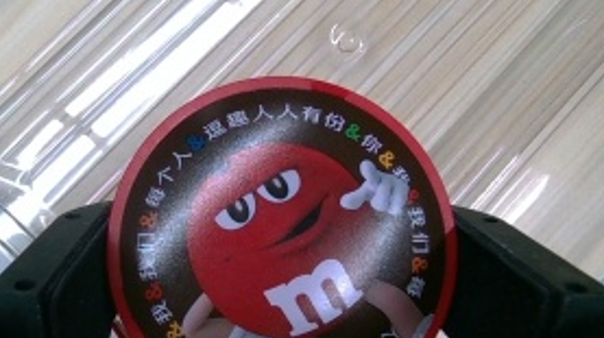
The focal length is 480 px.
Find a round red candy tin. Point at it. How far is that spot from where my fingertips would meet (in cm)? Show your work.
Where the fingertips would meet: pixel (284, 244), depth ≈ 11.2 cm
Round red candy tin: pixel (282, 258), depth ≈ 7.4 cm
Ahead = object depth − fingertip depth = 7.4 − 11.2 = -3.8 cm
Right of the fingertips ≈ -0.4 cm
Down from the fingertips ≈ 0.2 cm
Total distance = √(ahead² + right² + down²) = √((-3.8)² + (-0.4)² + 0.2²) = 3.8 cm
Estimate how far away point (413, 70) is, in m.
0.175
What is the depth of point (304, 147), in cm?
7.5
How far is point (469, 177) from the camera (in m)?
0.173
